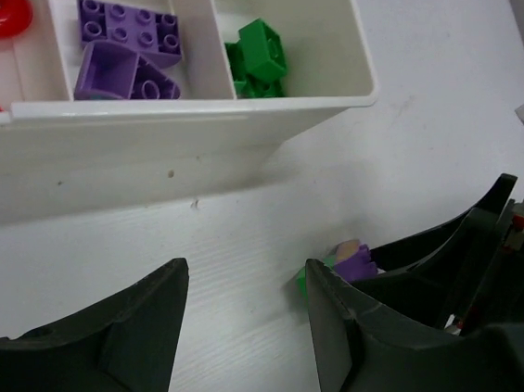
the green lego located at 260,41 separation from fingertips ... 17.4 centimeters.
